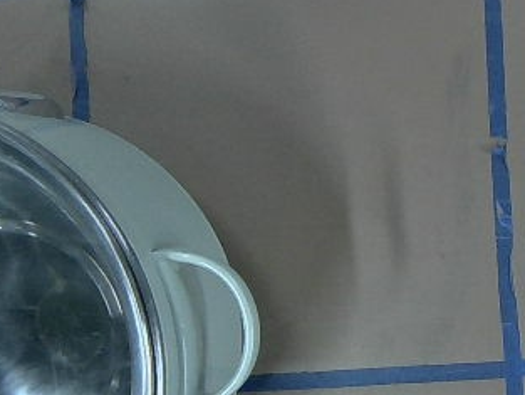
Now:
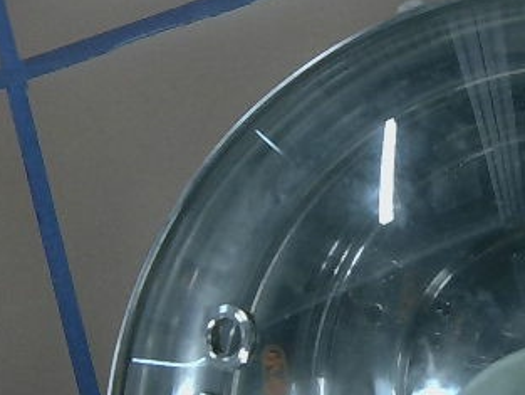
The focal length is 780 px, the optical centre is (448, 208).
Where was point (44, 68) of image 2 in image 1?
out of view
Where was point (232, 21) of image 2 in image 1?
out of view
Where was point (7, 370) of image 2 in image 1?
out of view
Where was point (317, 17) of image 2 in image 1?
out of view
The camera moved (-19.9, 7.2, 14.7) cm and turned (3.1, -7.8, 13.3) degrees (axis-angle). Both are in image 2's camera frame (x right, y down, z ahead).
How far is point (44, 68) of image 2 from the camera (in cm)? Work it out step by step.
Match in image 1: out of view, so can't triangulate
Depth ≈ 36.5 cm
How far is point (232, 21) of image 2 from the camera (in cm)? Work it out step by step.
Match in image 1: out of view, so can't triangulate
Depth ≈ 35.3 cm
